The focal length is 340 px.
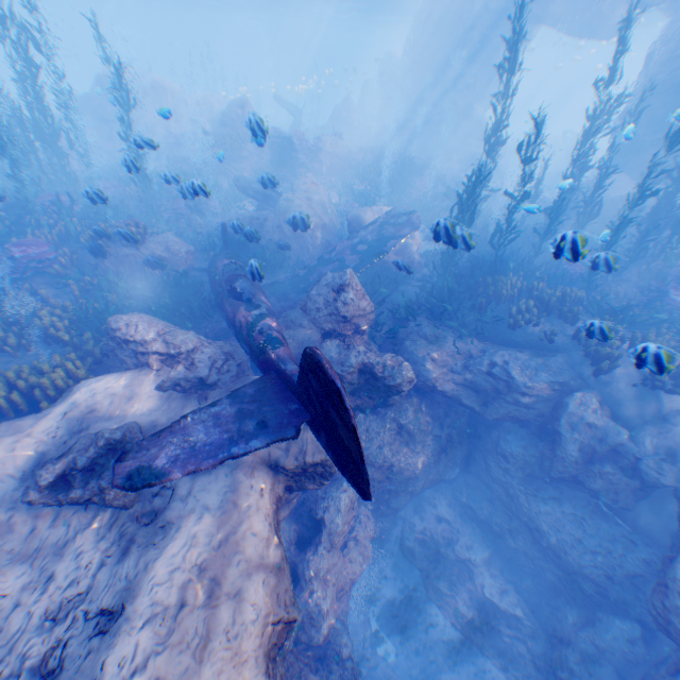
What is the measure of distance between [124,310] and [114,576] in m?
7.27

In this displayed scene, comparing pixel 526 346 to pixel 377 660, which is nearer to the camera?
pixel 526 346

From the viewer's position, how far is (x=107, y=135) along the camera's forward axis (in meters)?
25.1

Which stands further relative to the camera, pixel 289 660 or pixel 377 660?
pixel 377 660

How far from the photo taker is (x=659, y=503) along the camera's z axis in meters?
8.26

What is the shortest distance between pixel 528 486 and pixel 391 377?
6.21 meters

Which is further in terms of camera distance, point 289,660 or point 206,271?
point 206,271

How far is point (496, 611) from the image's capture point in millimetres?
10117

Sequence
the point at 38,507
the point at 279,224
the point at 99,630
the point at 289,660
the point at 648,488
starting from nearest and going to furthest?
the point at 99,630
the point at 38,507
the point at 289,660
the point at 648,488
the point at 279,224

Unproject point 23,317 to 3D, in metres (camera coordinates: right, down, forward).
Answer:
(-8.26, -0.60, 8.88)

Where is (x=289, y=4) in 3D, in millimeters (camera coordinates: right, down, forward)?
(-5984, -39746, 40312)

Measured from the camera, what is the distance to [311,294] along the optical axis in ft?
27.7

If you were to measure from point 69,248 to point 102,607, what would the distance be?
39.3 ft

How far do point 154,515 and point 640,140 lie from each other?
2549 centimetres

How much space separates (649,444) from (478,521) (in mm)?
5527

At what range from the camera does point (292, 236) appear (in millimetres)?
14031

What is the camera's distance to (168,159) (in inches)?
856

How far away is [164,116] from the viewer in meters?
9.31

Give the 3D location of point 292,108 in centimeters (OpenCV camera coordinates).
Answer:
(-453, -2213, 3256)

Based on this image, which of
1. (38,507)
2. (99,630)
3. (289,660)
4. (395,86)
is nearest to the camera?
(99,630)

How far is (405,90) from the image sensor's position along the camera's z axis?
101 ft

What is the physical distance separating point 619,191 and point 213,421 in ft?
73.9

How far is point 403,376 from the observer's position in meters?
7.57
